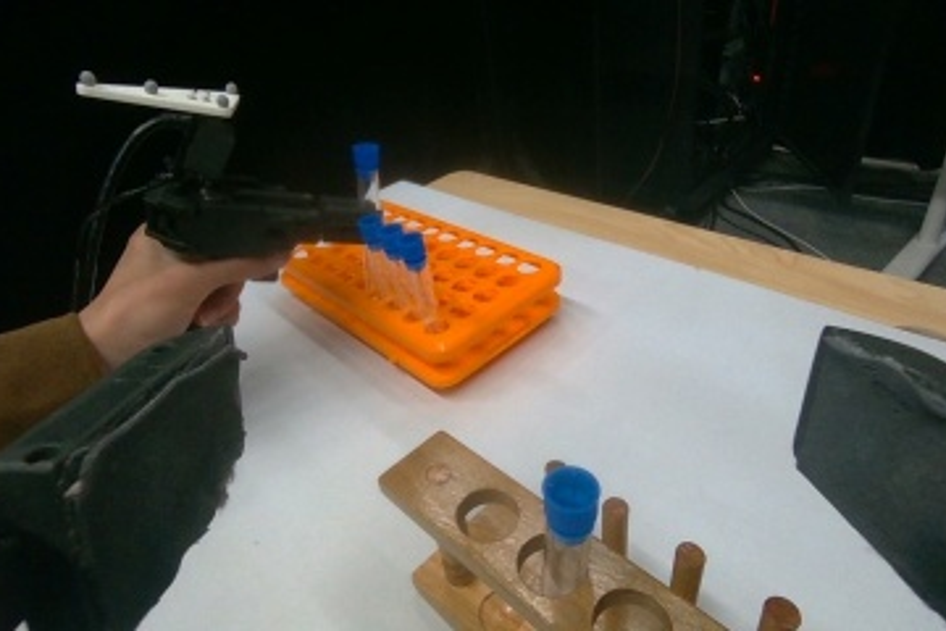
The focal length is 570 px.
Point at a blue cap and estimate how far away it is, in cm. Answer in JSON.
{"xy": [568, 487], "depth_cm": 16.6}
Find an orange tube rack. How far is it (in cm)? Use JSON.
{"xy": [495, 282], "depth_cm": 40.7}
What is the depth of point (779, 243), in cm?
162.6
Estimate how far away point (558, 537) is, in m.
0.166
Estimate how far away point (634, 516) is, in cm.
29.1
